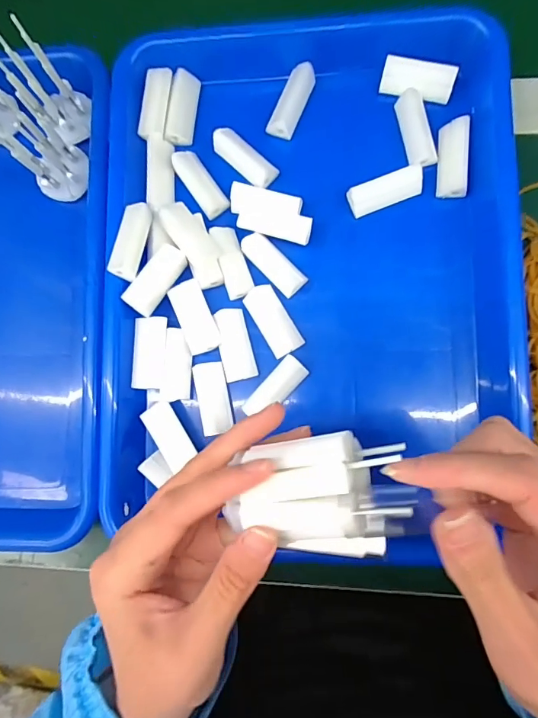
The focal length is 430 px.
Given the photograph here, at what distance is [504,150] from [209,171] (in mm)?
183

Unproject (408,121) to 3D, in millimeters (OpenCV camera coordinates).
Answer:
(90, -153, 275)

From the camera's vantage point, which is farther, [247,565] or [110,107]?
[110,107]

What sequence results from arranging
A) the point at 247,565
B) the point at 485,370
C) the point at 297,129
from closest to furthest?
the point at 247,565 → the point at 485,370 → the point at 297,129

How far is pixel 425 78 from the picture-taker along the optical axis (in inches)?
10.68

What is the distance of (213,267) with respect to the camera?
27.4 cm

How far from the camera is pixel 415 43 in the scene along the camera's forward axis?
0.901 ft

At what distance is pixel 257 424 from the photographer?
19.1cm

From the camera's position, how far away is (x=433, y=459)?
0.498ft

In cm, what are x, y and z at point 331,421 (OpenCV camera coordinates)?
(3.9, 3.9, 26.8)

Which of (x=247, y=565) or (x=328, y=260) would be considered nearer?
(x=247, y=565)

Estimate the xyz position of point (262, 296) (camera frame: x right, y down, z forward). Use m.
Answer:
(-0.004, -0.041, 0.275)

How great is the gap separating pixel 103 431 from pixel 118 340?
0.056 m

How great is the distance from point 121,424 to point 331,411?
0.428 ft

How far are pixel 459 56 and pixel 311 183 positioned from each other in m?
0.117

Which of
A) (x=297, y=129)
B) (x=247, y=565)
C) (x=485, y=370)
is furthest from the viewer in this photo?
(x=297, y=129)

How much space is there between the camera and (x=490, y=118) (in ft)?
0.851

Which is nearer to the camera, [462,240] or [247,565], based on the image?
[247,565]

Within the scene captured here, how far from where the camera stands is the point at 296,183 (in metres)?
0.285

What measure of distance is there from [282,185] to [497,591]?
249 millimetres

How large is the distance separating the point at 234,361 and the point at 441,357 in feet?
0.428

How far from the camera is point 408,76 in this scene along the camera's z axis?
0.896 ft

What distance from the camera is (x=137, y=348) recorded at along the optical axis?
27.1 centimetres
